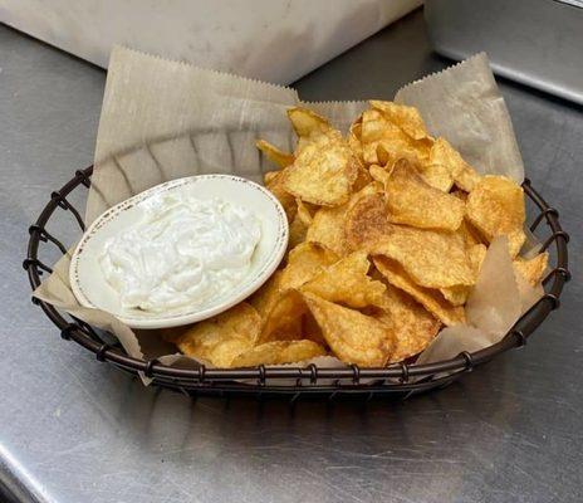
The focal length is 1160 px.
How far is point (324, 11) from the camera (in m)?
0.72
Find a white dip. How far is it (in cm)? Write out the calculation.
Position in the image: (181, 253)
Endpoints: (106, 278), (259, 224)
Size in pixels = sqrt((259 - 106)**2 + (278 - 224)**2) = 162 px
True size ~ 7.6 cm
Depth = focal length * true size / size in pixels = 1160 * 7.6 / 162 = 54.4 cm
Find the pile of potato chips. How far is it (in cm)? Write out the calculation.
Position in the image: (367, 244)
Endpoints: (212, 365), (473, 169)
Size in pixels = sqrt((473 - 212)**2 + (365 - 169)**2) = 326 px
True size ~ 15.1 cm
Depth = focal length * true size / size in pixels = 1160 * 15.1 / 326 = 53.7 cm
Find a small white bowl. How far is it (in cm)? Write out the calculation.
Position in the image: (132, 213)
Endpoints: (72, 283), (285, 218)
Size in pixels = sqrt((285 - 72)**2 + (283 - 218)**2) = 223 px
True size ~ 10.8 cm
Depth = focal length * true size / size in pixels = 1160 * 10.8 / 223 = 56.2 cm
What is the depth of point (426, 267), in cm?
51.6
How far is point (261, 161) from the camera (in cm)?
64.1
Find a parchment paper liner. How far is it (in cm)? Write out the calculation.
Position in the image: (223, 141)
Endpoints: (98, 149), (520, 179)
Size in pixels = sqrt((520 - 98)**2 + (179 - 149)**2) = 423 px
True size ~ 22.6 cm
Depth = focal length * true size / size in pixels = 1160 * 22.6 / 423 = 62.0 cm
